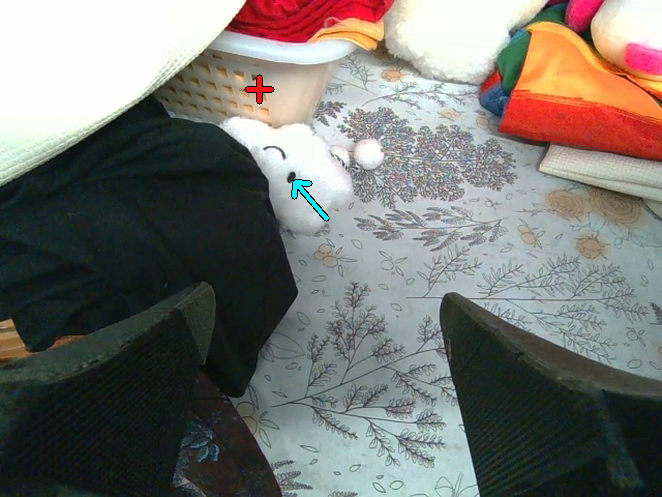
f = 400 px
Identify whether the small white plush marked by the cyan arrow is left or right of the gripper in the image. left
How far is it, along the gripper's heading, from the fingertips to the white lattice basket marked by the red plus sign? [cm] 14.6
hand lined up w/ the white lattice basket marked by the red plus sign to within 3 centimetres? No
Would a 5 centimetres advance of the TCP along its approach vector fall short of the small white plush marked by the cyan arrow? Yes
